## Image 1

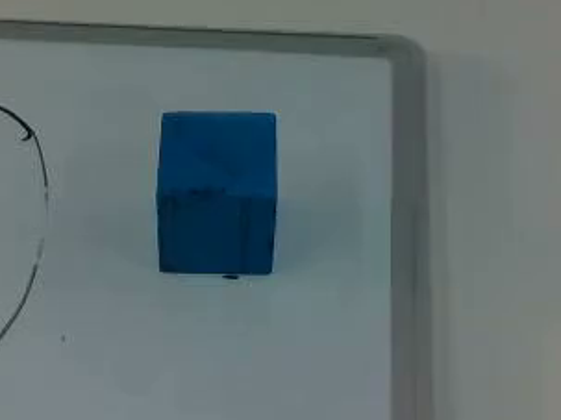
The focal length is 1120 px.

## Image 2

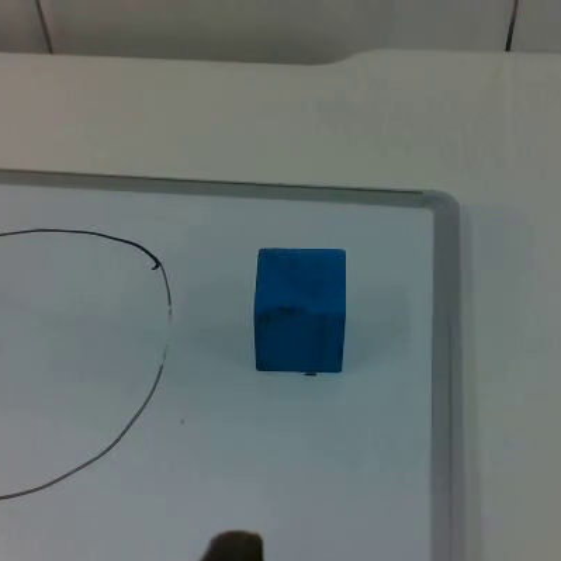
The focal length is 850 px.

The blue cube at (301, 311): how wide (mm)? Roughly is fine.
Something like 48 millimeters.
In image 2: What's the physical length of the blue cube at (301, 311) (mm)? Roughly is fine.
Around 69 millimeters long.
